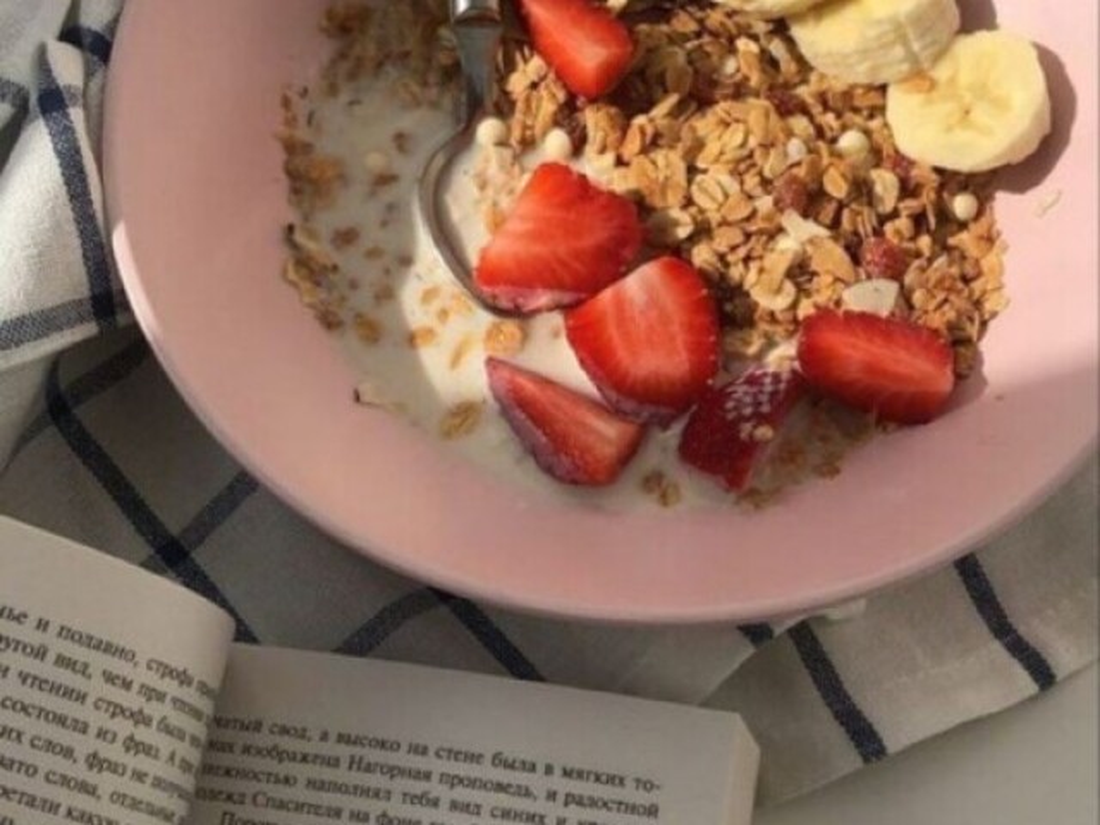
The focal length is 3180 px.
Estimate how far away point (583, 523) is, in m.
0.593
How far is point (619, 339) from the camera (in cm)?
58.9
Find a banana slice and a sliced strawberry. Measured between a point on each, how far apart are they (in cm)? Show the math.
Banana slice: at (973, 105), depth: about 59.1 cm
Sliced strawberry: at (559, 243), depth: about 59.3 cm
Gap in the image plane: about 8.1 cm
Depth gap = 59.3 - 59.1 = 0.2 cm
Total distance = sqrt(gap in the image plane^2 + depth gap^2) = sqrt(8.1^2 + 0.2^2) = 8.1 cm
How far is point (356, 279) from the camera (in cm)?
61.2
